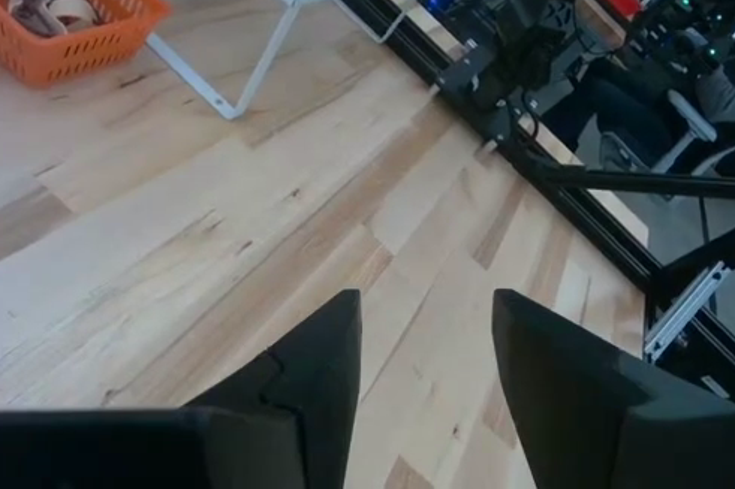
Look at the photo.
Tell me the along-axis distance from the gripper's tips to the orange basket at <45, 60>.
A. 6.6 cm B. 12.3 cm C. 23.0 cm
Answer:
C
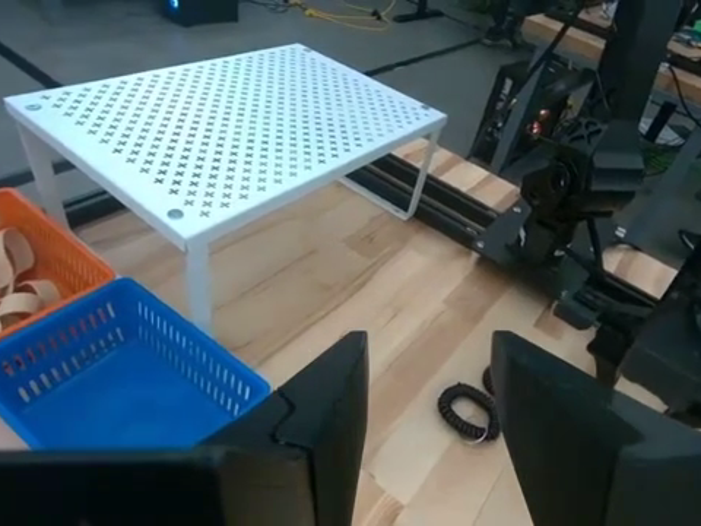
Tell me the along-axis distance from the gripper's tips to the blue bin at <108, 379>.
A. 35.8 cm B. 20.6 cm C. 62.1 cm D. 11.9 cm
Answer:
B
